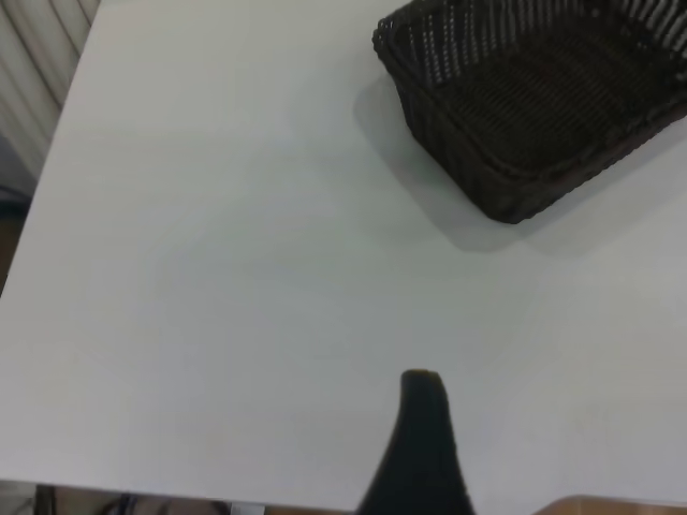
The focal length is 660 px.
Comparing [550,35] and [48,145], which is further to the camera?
[48,145]

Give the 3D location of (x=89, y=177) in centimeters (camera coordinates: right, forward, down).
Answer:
(-22.2, 56.4, -7.5)

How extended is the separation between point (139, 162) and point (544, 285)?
1.172 feet

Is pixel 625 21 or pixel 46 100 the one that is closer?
pixel 625 21

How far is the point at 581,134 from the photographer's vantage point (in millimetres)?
575

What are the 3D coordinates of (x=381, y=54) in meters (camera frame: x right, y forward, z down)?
(0.024, 0.512, -0.164)

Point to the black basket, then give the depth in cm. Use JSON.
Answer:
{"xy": [538, 103], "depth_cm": 58.9}

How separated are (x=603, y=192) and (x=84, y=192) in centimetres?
44.1

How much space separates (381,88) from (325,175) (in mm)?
106

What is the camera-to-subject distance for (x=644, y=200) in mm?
564

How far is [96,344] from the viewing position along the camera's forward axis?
0.505 meters

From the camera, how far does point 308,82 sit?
2.001 ft

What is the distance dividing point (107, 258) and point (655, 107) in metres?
0.433

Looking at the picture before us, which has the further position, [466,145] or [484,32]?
[484,32]

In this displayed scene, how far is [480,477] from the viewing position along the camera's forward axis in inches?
18.51

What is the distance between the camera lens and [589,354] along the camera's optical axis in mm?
508

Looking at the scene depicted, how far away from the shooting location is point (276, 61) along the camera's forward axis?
619mm

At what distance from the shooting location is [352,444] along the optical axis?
478 mm
